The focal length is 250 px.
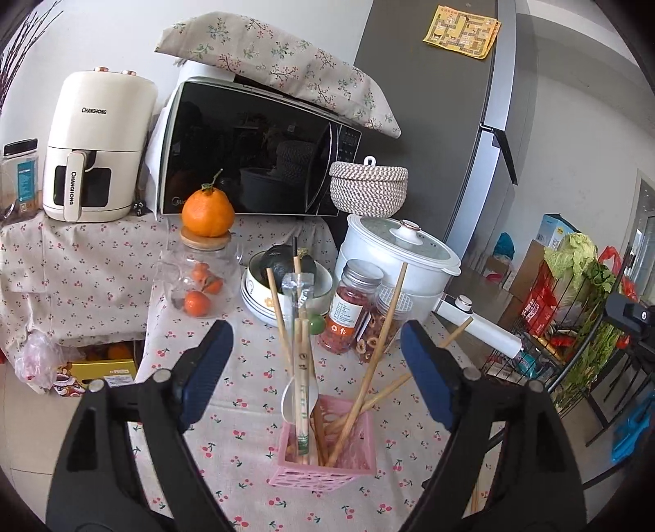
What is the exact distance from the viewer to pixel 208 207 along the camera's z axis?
32.1cm

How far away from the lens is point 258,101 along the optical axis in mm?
394

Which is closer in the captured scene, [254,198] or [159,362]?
[159,362]

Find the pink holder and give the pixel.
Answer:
(328,446)

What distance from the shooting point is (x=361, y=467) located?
149mm

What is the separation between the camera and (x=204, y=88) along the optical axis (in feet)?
1.045

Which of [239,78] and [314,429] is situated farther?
[239,78]

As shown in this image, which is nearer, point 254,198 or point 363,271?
point 363,271

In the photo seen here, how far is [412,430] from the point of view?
27.1 centimetres

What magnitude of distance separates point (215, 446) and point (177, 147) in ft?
1.417

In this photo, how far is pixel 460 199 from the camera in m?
0.580

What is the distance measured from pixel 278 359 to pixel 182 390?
299mm

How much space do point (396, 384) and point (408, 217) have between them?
60.1 cm

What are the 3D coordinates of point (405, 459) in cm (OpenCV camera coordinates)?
(11.2, 25.4, 22.5)

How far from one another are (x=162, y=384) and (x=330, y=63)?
1.873 feet

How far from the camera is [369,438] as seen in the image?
0.540 ft

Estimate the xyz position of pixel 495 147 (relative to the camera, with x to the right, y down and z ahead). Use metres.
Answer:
(0.461, -0.282, 0.480)

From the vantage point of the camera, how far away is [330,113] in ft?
1.663
